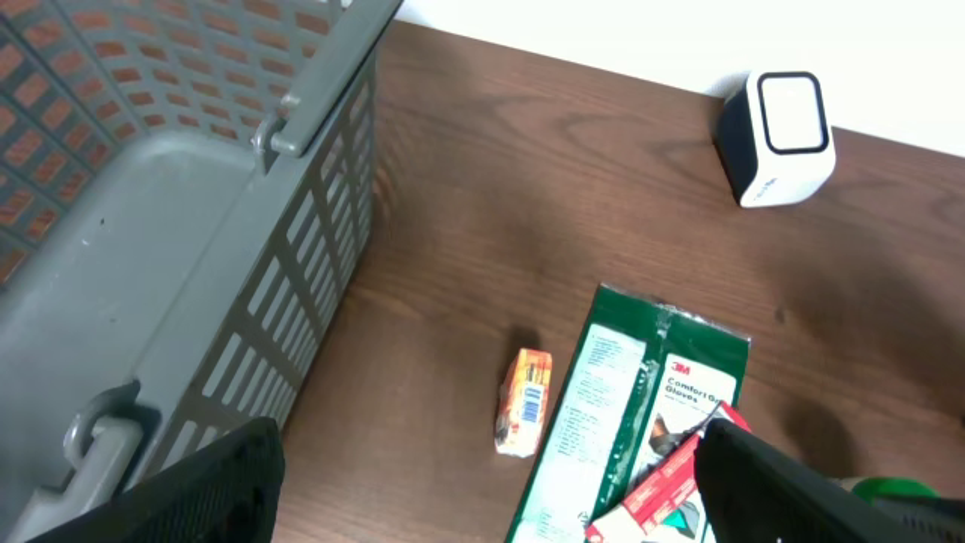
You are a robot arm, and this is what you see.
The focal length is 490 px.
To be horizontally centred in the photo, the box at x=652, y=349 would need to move left.
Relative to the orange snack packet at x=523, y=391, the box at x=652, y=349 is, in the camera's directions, 0.116 m to the right, 0.022 m up and 0.060 m forward.
